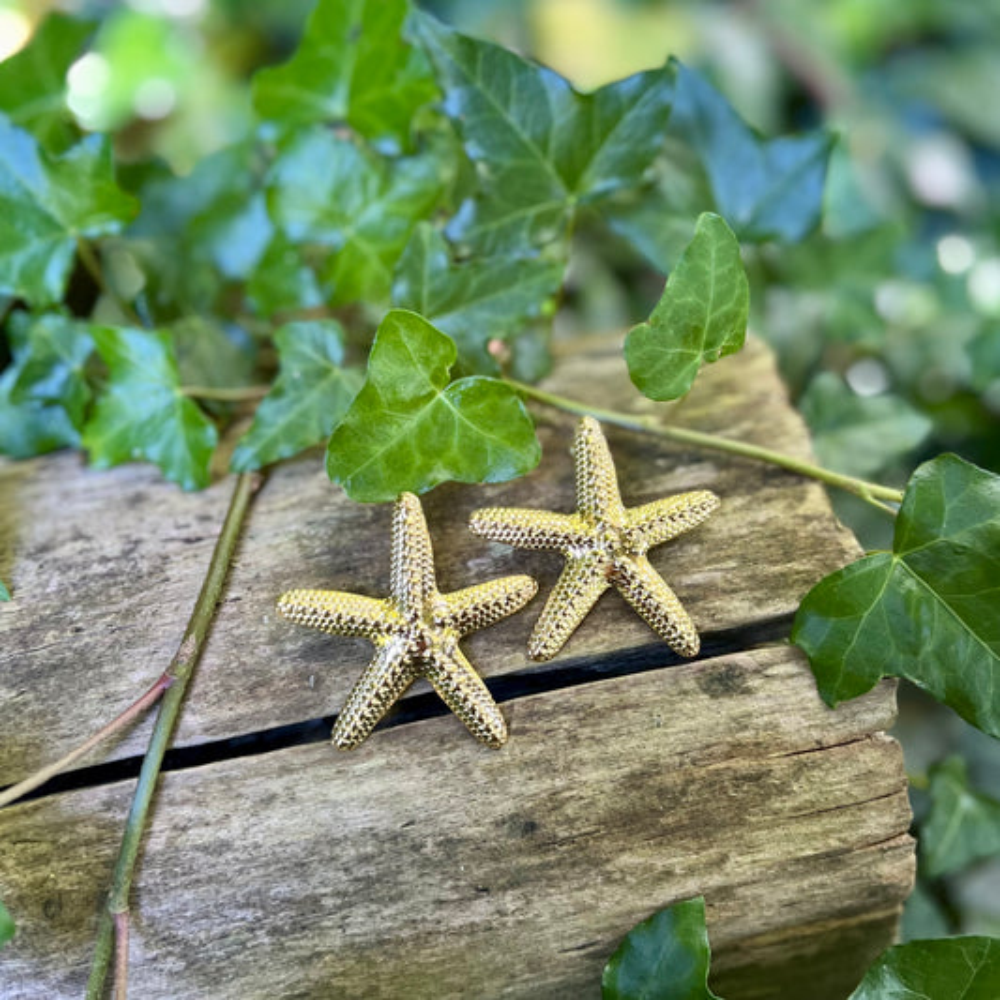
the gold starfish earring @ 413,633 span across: 39 millimetres
